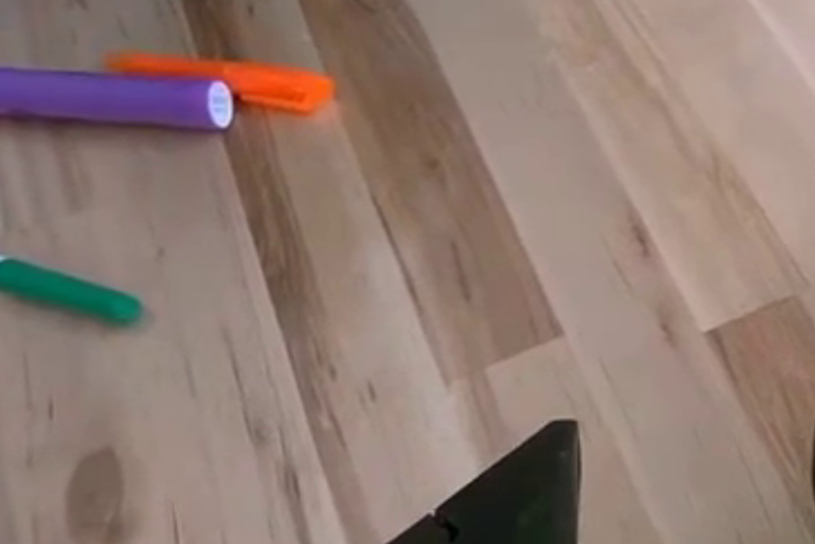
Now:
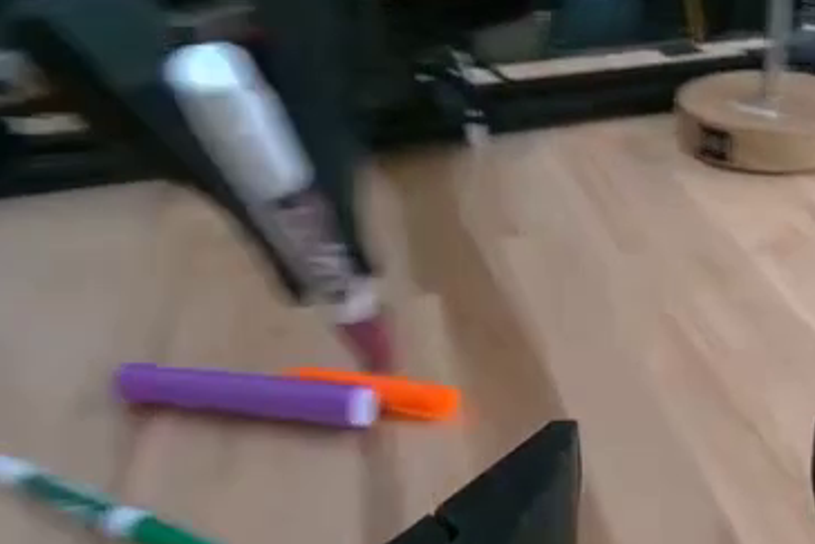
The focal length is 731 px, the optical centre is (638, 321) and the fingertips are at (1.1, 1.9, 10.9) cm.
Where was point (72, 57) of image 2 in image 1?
out of view
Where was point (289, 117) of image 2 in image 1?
out of view
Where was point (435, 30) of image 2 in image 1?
out of view
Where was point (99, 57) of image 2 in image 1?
out of view
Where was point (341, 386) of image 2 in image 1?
[180, 81]
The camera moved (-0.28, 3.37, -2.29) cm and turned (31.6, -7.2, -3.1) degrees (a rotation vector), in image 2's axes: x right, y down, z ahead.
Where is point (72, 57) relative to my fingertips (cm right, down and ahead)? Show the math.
Match in image 1: out of view, so can't triangulate
Depth by eye ≈ 15.2 cm
Right of the camera ≈ -11.9 cm
Down from the camera ≈ -5.6 cm
Offset = (right, down, depth) − fingertips = (-11.9, -5.6, 15.2) − (1.1, 1.9, 10.9) = (-13.0, -7.5, 4.3) cm
If I closed now, would that point be between the fingertips? no
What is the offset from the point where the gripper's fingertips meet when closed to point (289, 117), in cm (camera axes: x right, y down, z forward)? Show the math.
Match in image 1: out of view, so can't triangulate
Depth by eye ≈ 16.2 cm
Right of the camera = (x − centre x) × depth ÷ focal length = (289 − 638) × 16.2 ÷ 731 = -7.7 cm
Down from the camera = (y − centre y) × depth ÷ focal length = (117 − 321) × 16.2 ÷ 731 = -4.5 cm
Offset = (right, down, depth) − fingertips = (-7.7, -4.5, 16.2) − (1.1, 1.9, 10.9) = (-8.8, -6.4, 5.3) cm
If I closed now, would that point be between the fingertips? no
